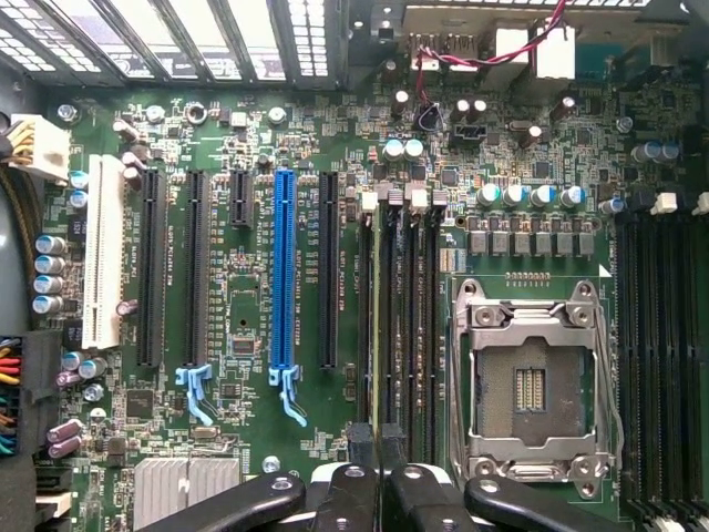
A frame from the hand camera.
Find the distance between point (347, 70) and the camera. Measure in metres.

0.214

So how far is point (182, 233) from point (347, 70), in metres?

0.113

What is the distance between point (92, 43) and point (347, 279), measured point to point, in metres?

0.147

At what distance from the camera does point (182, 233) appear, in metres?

0.209

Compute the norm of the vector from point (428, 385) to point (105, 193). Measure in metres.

0.173

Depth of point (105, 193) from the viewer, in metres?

0.197

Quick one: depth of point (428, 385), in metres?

0.205

